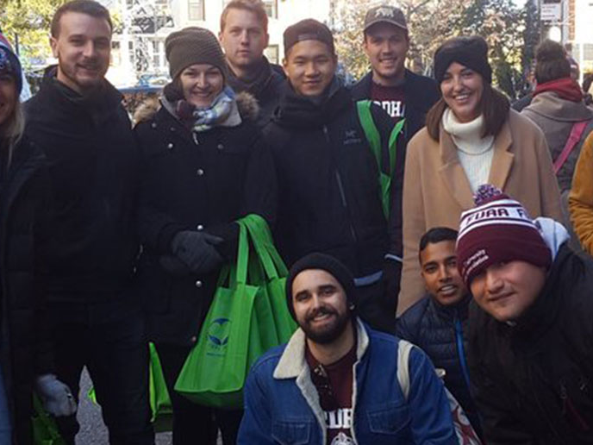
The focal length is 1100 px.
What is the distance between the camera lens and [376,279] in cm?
508

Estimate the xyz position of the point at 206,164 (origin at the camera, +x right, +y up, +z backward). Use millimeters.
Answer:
(-390, 252, -4797)

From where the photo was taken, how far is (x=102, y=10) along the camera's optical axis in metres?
4.72

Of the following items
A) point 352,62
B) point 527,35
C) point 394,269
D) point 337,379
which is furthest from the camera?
point 352,62

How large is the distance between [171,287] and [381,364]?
1058 mm

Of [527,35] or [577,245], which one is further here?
[527,35]

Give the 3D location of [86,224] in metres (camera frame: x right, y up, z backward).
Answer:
(-0.86, -0.01, -4.59)

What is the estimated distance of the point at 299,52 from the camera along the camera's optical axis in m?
5.10

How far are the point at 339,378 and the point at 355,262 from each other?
83cm

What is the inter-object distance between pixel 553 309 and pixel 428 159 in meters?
1.90

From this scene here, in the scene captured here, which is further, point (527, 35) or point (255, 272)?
point (527, 35)

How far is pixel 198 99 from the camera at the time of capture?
484cm

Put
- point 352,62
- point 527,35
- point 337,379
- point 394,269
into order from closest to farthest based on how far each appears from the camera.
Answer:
point 337,379, point 394,269, point 527,35, point 352,62

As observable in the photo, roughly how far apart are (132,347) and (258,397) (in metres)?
0.69

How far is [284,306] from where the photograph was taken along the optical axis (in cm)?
480

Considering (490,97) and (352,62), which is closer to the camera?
(490,97)

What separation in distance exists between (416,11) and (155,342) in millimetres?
29397

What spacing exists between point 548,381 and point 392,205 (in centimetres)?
208

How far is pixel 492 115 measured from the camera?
4758 mm

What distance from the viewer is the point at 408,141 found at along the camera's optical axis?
16.9 feet

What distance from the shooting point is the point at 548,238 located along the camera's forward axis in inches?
124

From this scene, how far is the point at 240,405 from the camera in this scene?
4773 mm

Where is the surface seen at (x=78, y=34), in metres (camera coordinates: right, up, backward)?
(-0.90, 0.78, -4.60)
